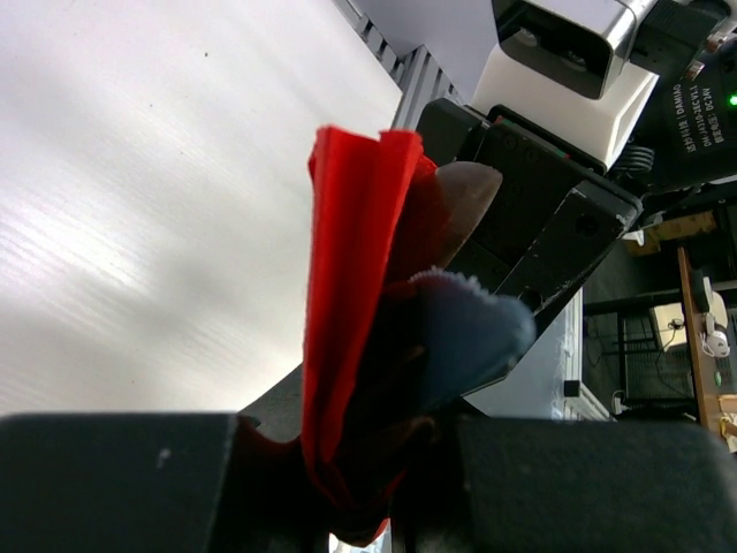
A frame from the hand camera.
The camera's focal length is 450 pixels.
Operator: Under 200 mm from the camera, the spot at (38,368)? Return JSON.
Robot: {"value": false}
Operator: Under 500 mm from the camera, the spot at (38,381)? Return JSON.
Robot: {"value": true}
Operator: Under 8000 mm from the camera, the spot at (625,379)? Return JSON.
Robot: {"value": true}
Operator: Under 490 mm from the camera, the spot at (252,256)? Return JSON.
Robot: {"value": true}
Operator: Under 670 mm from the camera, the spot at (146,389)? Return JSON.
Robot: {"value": true}
